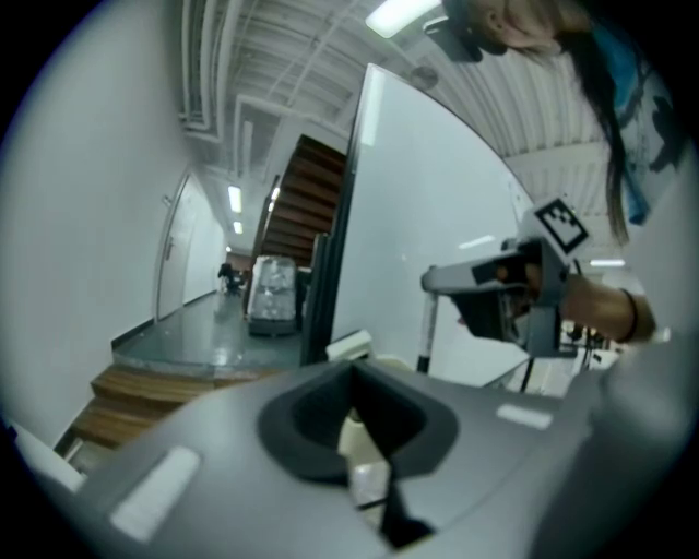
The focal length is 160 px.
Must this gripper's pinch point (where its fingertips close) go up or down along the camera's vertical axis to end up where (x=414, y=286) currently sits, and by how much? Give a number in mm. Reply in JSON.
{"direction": "up", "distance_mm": 40}

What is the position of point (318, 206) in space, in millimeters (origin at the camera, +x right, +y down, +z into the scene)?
(-528, -1148, 2464)

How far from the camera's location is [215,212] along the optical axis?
3.027 meters

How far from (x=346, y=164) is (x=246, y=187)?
3.321m

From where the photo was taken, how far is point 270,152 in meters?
1.690

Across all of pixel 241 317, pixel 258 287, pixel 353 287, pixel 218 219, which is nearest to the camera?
pixel 353 287

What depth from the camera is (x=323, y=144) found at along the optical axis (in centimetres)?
161.8

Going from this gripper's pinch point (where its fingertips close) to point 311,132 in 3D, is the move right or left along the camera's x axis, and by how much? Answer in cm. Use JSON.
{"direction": "left", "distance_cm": 43.8}

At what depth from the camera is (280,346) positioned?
174.7 cm

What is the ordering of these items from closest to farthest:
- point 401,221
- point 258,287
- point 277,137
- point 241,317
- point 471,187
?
1. point 401,221
2. point 471,187
3. point 277,137
4. point 258,287
5. point 241,317

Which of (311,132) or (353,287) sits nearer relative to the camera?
(353,287)

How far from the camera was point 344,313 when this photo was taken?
23.2 cm

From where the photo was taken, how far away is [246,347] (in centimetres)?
153.4

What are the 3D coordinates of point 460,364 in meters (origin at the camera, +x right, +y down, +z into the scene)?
(0.253, 0.199, 0.318)

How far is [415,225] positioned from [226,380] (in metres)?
1.517

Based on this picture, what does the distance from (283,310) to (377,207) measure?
2200 millimetres

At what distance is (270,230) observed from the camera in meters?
2.556

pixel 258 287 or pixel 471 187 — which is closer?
pixel 471 187

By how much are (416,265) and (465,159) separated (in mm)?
404

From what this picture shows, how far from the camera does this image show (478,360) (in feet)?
1.139

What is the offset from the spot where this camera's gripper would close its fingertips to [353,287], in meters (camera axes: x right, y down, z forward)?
(-0.006, -0.041, 0.129)

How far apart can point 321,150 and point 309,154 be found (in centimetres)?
16.9

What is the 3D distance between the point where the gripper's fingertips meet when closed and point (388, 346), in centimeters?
16.3

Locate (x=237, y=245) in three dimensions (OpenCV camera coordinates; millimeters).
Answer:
(-2980, -887, 3762)

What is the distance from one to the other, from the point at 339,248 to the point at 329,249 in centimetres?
1.6

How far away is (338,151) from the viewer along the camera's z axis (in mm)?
1718

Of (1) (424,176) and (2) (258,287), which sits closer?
(1) (424,176)
